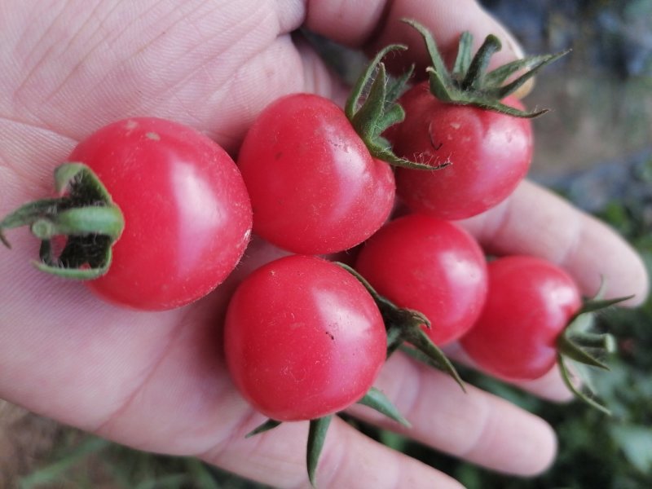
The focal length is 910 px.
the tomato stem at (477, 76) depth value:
18.0 centimeters.
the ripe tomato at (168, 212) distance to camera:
15.3 centimeters.
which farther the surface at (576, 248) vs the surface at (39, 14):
The surface at (576, 248).
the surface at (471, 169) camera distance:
18.0 centimeters.
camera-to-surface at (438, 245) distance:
19.2 centimeters.
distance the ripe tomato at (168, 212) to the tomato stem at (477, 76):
6.9 centimeters.
